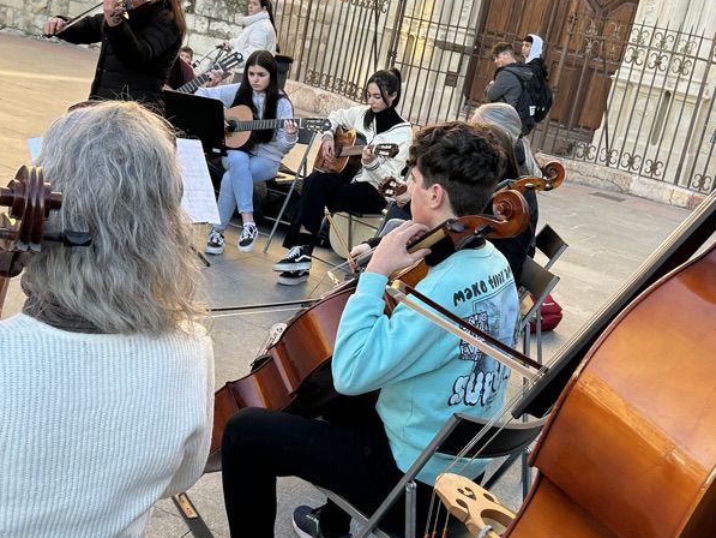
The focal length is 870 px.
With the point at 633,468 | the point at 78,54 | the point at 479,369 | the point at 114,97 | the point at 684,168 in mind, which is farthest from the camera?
the point at 78,54

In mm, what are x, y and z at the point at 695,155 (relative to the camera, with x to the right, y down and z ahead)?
(3830, -1286, 9748)

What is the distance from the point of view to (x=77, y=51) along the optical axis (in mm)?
12844

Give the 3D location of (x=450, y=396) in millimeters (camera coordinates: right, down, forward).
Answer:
(218, 298, 2081)

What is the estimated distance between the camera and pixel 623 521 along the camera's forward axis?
120 cm

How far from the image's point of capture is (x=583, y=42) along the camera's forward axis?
1156 cm

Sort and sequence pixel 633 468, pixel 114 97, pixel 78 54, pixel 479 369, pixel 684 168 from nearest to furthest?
pixel 633 468 < pixel 479 369 < pixel 114 97 < pixel 684 168 < pixel 78 54

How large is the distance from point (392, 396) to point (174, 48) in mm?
2969

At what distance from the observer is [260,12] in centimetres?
822

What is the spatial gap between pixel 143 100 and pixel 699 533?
3824mm

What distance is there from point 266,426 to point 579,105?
9936 millimetres

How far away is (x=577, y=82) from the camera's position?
11.4 meters

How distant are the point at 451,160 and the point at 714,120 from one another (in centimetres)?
892

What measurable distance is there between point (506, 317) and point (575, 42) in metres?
10.3

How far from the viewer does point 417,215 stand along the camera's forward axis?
2.21 m

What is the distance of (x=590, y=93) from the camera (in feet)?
36.7

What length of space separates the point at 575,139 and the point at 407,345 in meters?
9.41

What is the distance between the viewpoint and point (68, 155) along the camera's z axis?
1.32 metres

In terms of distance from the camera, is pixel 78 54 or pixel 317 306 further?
pixel 78 54

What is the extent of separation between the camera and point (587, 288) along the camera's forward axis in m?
5.66

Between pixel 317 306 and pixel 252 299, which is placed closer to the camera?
pixel 317 306

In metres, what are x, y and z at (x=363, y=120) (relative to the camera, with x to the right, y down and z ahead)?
(0.04, -0.93, 5.44)

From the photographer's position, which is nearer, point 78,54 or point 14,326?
point 14,326
